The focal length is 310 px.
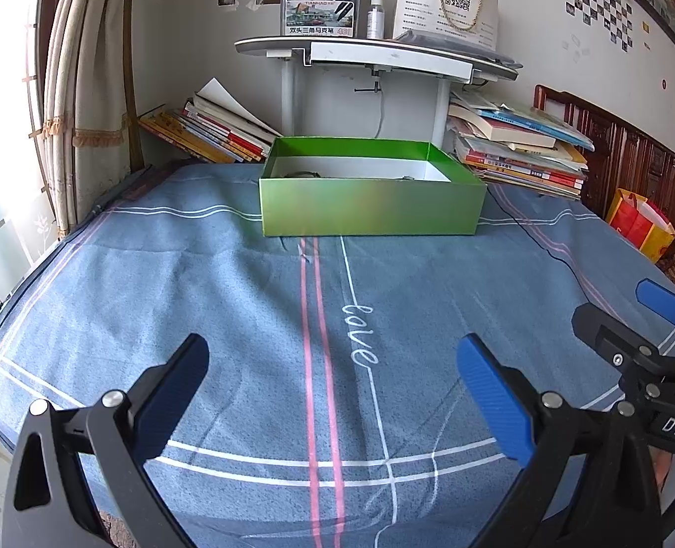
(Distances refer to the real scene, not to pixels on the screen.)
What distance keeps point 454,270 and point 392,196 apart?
0.108 metres

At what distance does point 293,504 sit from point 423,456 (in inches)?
3.25

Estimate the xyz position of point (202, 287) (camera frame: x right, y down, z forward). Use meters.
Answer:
(-0.130, 0.014, 0.275)

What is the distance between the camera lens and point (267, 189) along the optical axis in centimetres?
31.2

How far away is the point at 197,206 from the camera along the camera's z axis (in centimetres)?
40.5

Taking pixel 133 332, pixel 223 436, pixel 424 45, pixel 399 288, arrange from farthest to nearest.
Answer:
pixel 424 45 → pixel 399 288 → pixel 133 332 → pixel 223 436

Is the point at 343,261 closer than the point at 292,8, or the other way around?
the point at 343,261

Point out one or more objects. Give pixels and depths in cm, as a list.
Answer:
- blue tablecloth (232, 291): 27.1 cm
- open green box (371, 212): 34.2 cm

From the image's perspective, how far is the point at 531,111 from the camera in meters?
0.478

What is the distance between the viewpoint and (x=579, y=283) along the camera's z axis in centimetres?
29.7

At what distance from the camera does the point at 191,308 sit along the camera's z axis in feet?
0.822

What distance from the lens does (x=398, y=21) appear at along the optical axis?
1.425ft

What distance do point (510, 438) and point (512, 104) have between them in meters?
0.662

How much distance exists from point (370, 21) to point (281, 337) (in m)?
0.559

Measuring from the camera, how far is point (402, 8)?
16.33 inches

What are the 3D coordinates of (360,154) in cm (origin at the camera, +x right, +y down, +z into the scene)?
(4.0, -20.4, 49.4)

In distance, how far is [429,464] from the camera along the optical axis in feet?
0.510

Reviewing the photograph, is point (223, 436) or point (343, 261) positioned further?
point (343, 261)
